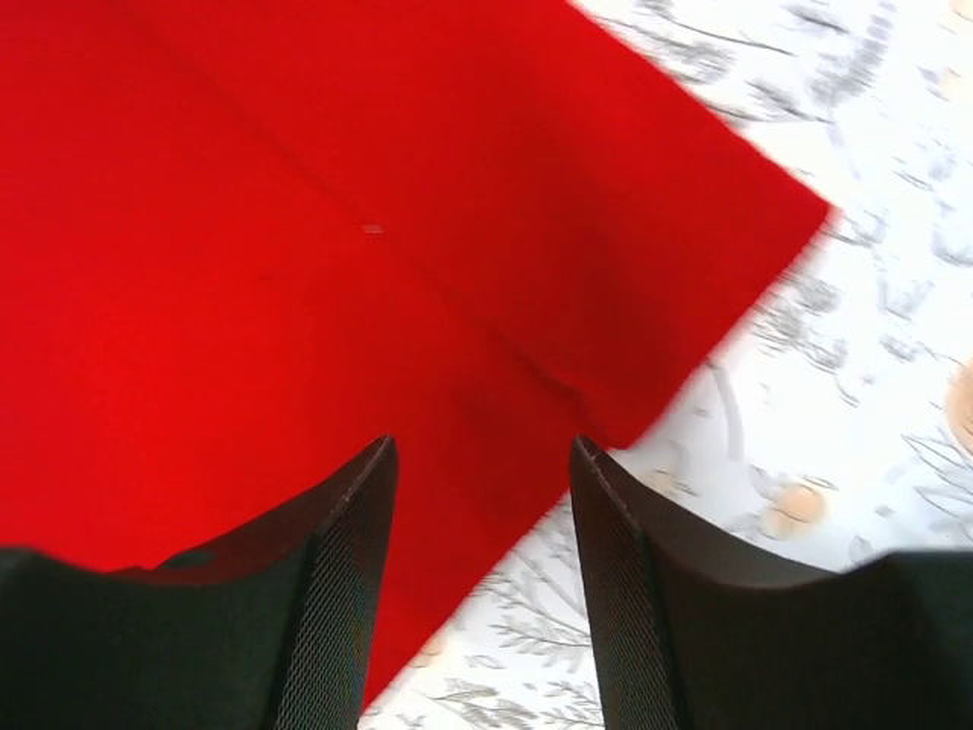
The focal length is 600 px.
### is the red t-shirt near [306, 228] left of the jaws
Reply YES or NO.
YES

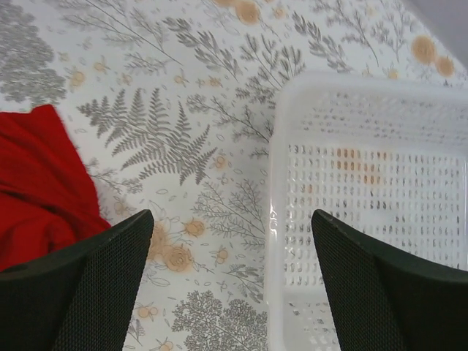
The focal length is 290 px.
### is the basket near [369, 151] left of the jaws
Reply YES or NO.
NO

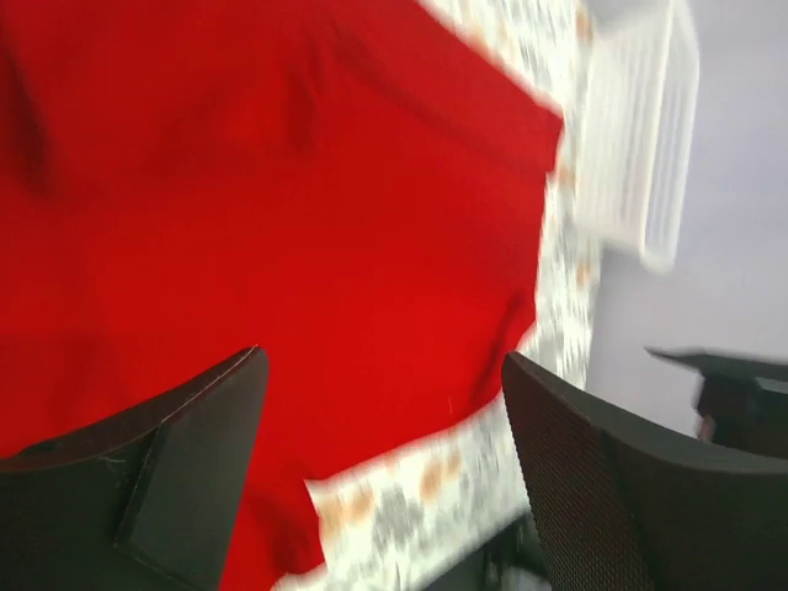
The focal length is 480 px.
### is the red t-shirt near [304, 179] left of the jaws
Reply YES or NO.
YES

